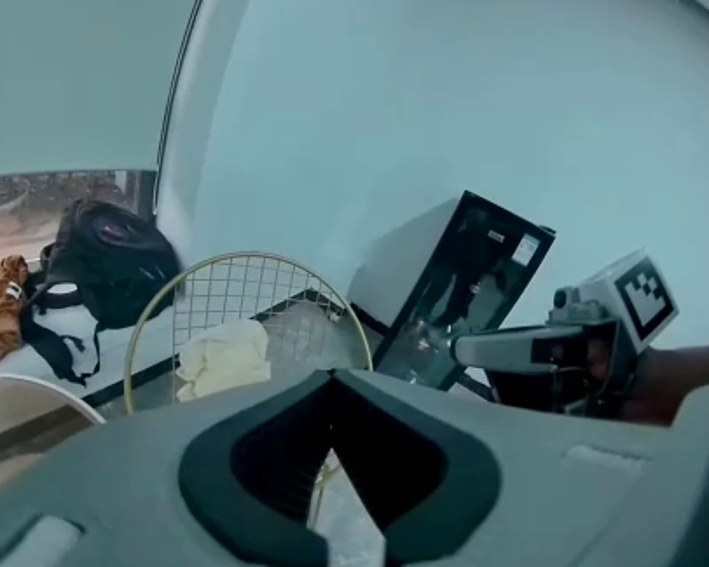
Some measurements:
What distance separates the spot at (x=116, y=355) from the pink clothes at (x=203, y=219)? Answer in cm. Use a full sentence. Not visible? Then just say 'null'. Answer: null
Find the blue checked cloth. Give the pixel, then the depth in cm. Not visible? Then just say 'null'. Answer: null
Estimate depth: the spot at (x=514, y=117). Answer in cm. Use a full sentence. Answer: The image puts the spot at (x=514, y=117) at a depth of 109.8 centimetres.
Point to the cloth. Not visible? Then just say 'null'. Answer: (x=222, y=360)
